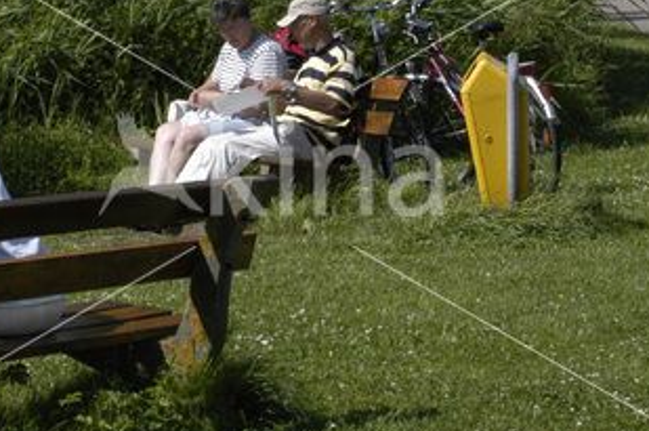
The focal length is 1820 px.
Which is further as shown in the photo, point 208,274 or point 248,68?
point 248,68

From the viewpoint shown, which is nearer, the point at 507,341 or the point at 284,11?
the point at 507,341

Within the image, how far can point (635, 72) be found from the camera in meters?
17.3

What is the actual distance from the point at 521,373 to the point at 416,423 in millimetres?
835

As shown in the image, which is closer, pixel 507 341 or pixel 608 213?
pixel 507 341

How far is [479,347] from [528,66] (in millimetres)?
3572

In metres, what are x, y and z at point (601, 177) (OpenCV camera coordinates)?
(1.71, -0.23, 11.31)

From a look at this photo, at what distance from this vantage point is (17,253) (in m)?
6.18

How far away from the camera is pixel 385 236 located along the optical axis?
9.58 meters

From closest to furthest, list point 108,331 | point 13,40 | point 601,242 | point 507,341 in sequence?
point 108,331
point 507,341
point 601,242
point 13,40

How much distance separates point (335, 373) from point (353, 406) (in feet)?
1.61

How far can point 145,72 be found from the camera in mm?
12629

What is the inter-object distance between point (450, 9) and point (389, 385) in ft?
23.3

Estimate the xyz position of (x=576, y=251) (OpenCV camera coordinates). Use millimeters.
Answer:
(1256, 177, 9116)

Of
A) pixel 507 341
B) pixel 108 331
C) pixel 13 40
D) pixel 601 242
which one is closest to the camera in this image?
pixel 108 331

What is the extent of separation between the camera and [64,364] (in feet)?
22.4

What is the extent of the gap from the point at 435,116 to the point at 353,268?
146 inches

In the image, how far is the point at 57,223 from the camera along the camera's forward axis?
5.40 meters

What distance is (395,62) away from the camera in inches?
497

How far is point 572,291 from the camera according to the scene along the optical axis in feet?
26.7

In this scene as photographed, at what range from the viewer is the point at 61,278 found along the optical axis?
5562 millimetres

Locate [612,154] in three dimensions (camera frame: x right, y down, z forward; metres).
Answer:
(1.94, -0.41, 12.32)

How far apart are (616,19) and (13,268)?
10.3 m
